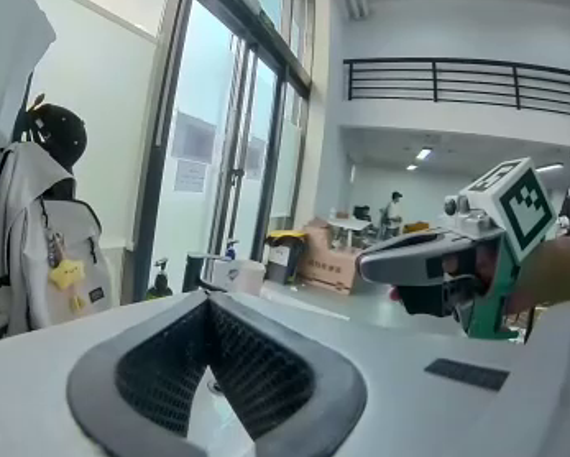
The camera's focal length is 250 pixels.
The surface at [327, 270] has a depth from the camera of 3.07 m.
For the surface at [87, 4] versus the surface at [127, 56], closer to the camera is the surface at [87, 4].
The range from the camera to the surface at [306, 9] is 3.10 m.
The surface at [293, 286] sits 2.96 m from the camera.
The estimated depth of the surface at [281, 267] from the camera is 2.92 m.
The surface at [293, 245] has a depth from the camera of 2.90 m.
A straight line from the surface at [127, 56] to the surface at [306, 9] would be 3.58 m long.
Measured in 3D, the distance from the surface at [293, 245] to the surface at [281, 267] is 0.27 m.
